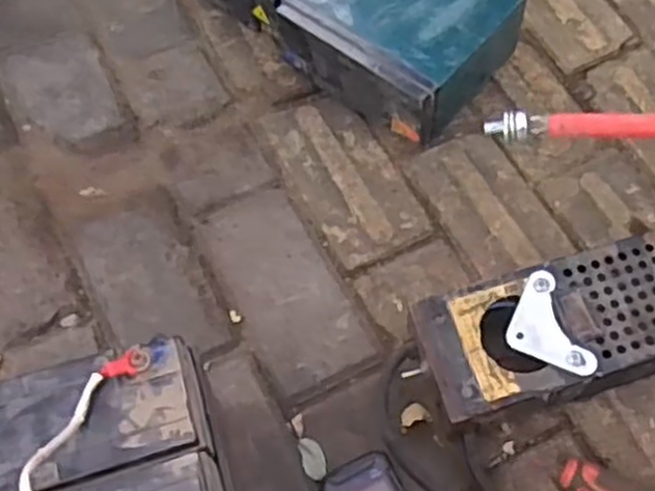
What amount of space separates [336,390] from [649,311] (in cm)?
26.0

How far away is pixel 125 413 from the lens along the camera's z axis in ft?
1.57

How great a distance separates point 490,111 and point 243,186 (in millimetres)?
252

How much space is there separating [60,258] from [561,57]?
0.52m

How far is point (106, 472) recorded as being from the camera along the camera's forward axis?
467 millimetres

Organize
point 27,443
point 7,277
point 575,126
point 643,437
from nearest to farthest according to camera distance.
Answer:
1. point 575,126
2. point 27,443
3. point 643,437
4. point 7,277

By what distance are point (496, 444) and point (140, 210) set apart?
1.221 ft

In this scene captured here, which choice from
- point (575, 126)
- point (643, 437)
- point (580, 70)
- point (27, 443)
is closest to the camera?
point (575, 126)

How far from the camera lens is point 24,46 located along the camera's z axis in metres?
0.83

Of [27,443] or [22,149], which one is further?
[22,149]

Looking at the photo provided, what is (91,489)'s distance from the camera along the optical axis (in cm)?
46.1

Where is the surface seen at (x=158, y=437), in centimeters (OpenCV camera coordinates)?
(-9.6, 11.1, 47.4)

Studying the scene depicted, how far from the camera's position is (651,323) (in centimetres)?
60.8

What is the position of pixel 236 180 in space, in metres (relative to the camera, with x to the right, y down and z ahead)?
(-0.083, -0.060, 0.757)

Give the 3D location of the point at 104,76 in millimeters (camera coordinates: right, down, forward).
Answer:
(-217, -166, 821)

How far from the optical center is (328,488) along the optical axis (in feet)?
1.96

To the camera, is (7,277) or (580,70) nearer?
(7,277)

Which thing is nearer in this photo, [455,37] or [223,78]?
[455,37]

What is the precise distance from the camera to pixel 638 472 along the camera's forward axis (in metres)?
0.61

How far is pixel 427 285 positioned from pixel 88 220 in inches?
11.95

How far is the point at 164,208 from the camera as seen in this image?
740mm

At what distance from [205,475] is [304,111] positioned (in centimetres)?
41.1

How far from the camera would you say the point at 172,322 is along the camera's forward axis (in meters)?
0.69
